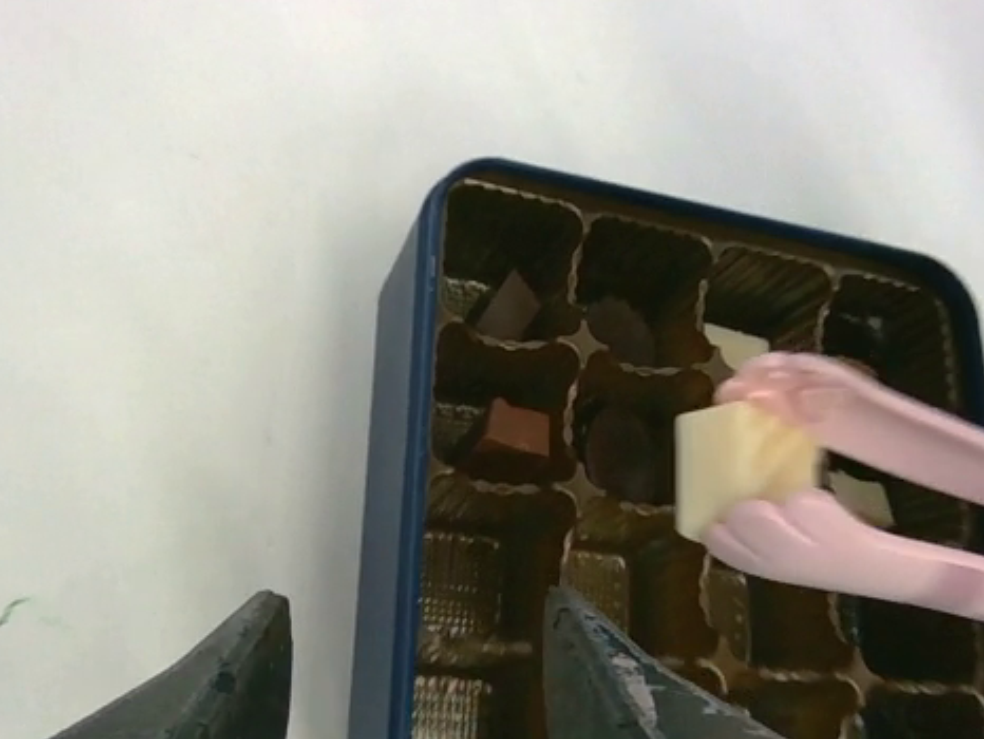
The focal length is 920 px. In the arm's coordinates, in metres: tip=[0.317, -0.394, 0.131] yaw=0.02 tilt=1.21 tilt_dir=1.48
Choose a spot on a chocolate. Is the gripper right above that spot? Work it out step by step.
Chocolate: at (509, 307)
Spot straight below the gripper: (304, 685)
Gap right in the image ≈ 0.052 m
Gap up in the image ≈ 0.109 m
Image right, in the arm's axes = (cos(yaw), sin(yaw)) = (cos(0.02), sin(0.02)) = (1.000, 0.020)
Image up, in the arm's axes = (-sin(yaw), cos(yaw)) = (-0.020, 1.000)
Move = gap right * image right + gap up * image up = 0.052 * (1.000, 0.020) + 0.109 * (-0.020, 1.000) = (0.050, 0.110) m
Target = tip + move = (0.317, -0.394) + (0.050, 0.110) = (0.367, -0.284) m
Length of the move = sqrt(0.050^2 + 0.110^2) = 0.121 m
Lined up (within 0.02 m)? 0.121 >= 0.02, so no
